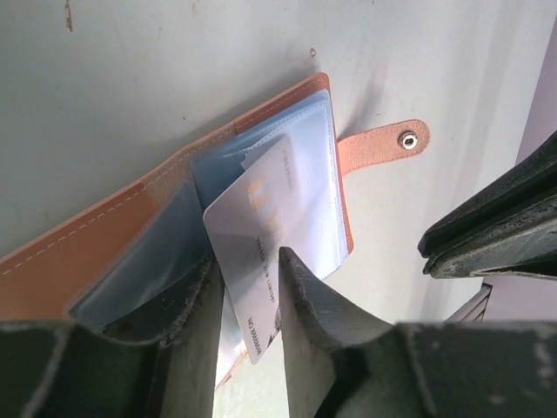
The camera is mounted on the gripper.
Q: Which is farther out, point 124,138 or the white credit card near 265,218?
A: My answer is the white credit card near 265,218.
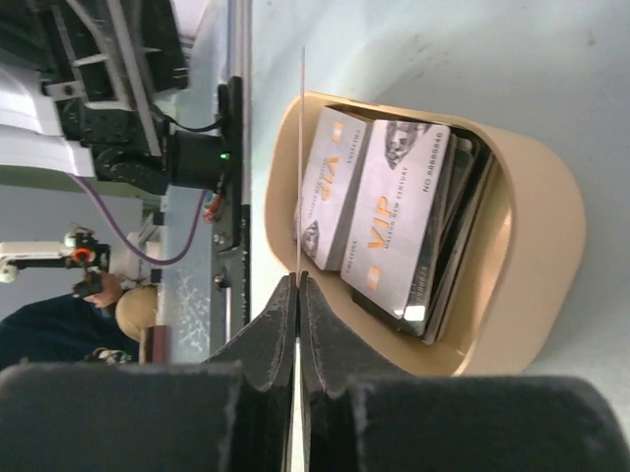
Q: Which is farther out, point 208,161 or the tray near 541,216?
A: My answer is point 208,161.
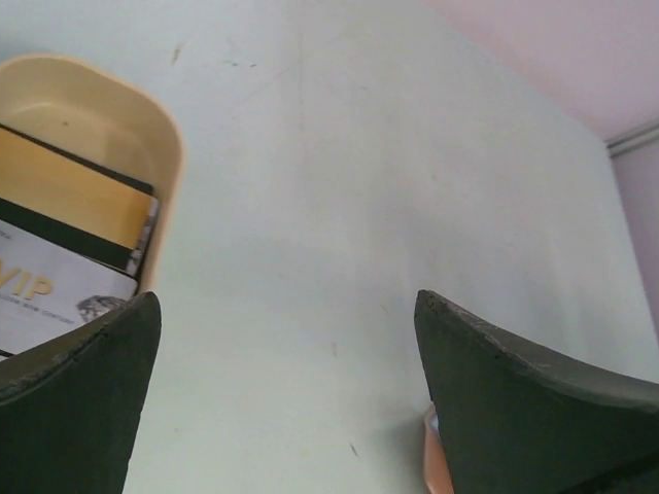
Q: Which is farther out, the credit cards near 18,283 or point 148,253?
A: My answer is point 148,253.
